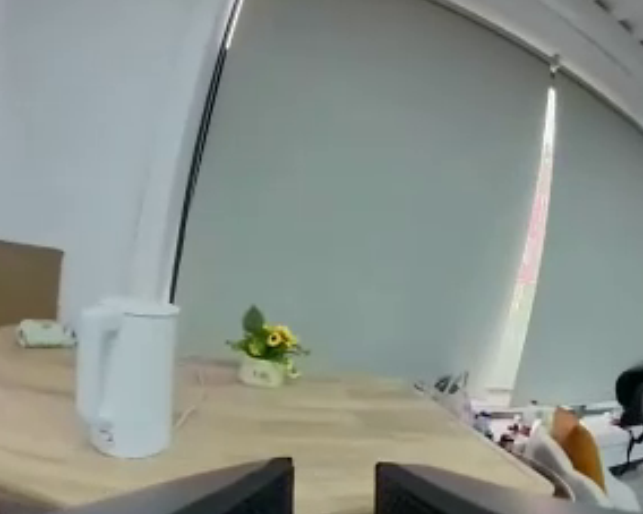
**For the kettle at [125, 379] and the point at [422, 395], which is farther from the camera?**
the point at [422, 395]

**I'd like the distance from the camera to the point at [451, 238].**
159 centimetres

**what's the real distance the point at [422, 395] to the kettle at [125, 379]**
89 centimetres

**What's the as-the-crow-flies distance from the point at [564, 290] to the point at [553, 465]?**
109 centimetres

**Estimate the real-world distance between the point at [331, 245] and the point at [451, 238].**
60 centimetres

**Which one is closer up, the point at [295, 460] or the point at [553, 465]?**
the point at [295, 460]

